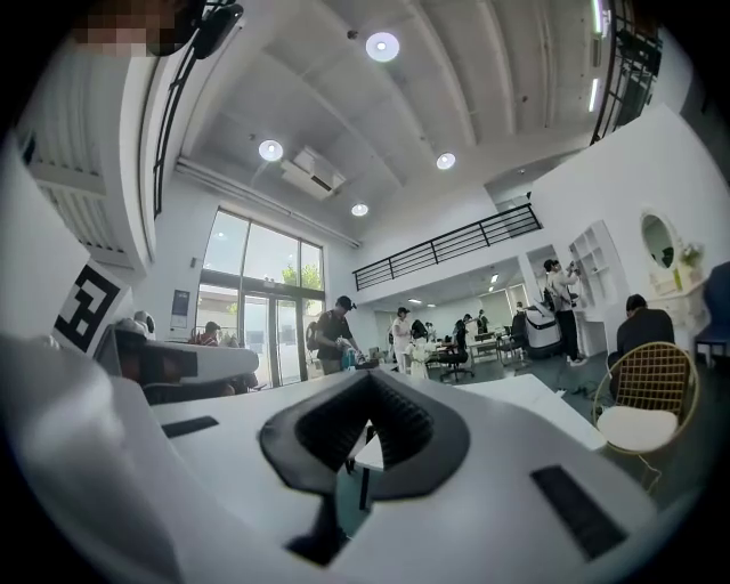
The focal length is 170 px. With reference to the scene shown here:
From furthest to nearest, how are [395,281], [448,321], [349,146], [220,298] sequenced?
[448,321]
[395,281]
[349,146]
[220,298]

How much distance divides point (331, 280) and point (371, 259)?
167.2 centimetres

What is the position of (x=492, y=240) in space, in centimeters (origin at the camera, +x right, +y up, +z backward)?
(316.8, 124.3, -379.7)

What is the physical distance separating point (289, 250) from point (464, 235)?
16.461ft

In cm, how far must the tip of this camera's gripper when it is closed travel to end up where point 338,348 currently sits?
210.6

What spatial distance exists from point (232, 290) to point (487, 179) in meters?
7.255

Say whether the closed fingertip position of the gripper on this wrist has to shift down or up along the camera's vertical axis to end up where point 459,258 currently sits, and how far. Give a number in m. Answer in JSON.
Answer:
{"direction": "up", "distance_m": 0.852}

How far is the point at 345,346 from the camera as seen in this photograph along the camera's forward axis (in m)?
2.123

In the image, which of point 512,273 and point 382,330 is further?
point 382,330

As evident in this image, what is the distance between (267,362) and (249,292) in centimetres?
169.0

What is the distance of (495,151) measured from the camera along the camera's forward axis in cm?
359.6

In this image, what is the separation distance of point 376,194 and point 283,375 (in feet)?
20.190

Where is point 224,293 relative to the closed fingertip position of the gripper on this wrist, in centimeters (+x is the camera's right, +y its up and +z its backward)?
(-320.0, -6.6, -304.4)

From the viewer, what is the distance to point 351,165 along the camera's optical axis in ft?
14.380

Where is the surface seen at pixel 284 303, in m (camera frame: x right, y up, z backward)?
(-2.239, -0.415, -4.283)

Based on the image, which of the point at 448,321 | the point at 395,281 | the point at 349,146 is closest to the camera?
the point at 349,146

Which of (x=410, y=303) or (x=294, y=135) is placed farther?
(x=410, y=303)

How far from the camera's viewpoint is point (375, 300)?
229.79 inches

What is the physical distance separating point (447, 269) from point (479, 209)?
196.1 centimetres

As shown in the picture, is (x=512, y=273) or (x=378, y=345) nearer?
(x=512, y=273)

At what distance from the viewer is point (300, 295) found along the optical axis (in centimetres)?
465.0

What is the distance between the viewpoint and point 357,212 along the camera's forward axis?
16.947 ft

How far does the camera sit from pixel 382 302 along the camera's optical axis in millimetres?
6155

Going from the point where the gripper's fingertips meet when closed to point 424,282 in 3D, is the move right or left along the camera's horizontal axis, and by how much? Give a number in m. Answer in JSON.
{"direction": "right", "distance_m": 1.596}

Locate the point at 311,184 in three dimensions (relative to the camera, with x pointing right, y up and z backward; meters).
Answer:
(-1.546, 2.825, -4.125)

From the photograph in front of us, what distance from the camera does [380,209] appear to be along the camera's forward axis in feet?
19.910

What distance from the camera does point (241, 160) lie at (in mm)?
3091
